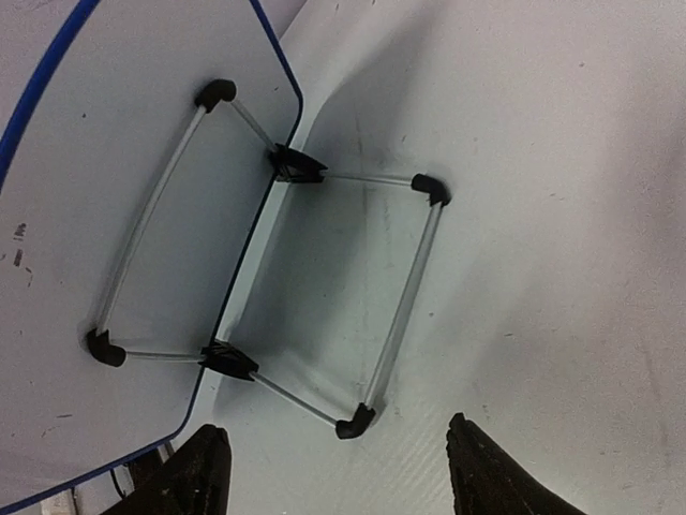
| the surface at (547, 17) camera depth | 7.3 in. |
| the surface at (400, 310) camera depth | 8.2 in. |
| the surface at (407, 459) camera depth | 7.0 in. |
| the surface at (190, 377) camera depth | 9.9 in. |
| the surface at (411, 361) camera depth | 7.6 in. |
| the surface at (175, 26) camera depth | 5.4 in. |
